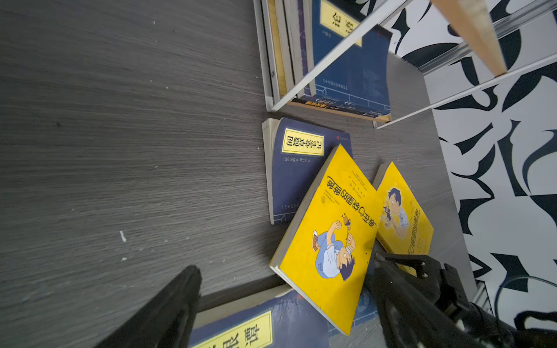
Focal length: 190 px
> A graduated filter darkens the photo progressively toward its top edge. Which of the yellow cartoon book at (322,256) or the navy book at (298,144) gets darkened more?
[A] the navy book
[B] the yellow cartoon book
[A] the navy book
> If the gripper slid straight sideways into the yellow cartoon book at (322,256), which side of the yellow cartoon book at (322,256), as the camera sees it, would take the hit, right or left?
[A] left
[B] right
[A] left
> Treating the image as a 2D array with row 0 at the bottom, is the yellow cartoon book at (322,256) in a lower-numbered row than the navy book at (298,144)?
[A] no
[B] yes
[B] yes
